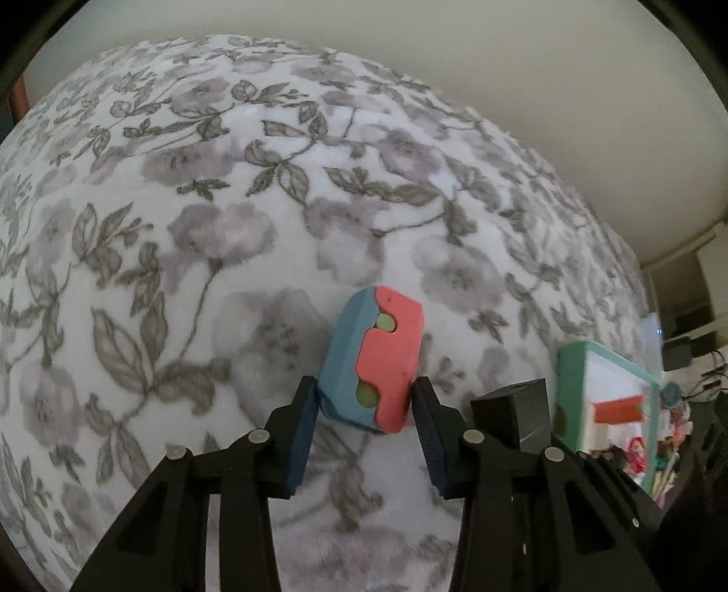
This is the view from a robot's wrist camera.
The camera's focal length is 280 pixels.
Depth to pixel (376, 551), please. (in centimeters) Answer in JSON.
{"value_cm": 11}
Where along the depth axis is pixel (411, 80), counting from the camera in centimeters? Answer in JSON.
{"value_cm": 26}
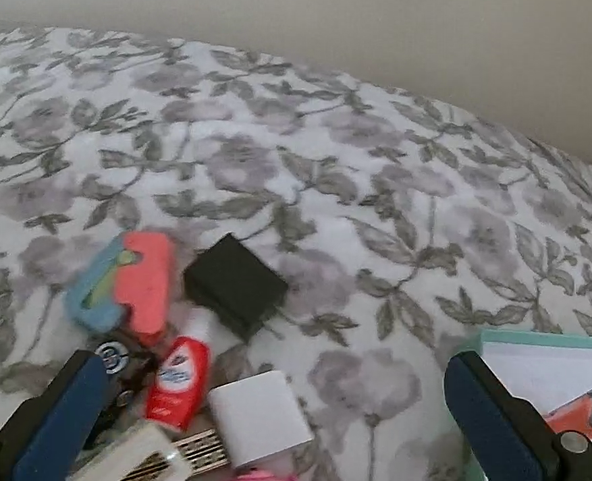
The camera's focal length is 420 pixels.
Depth to pixel (113, 229), please. (in centimeters) Answer in JSON.
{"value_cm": 26}
Where along the depth axis is pixel (588, 253), counting from the camera in centimeters? Answer in JSON.
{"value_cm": 33}
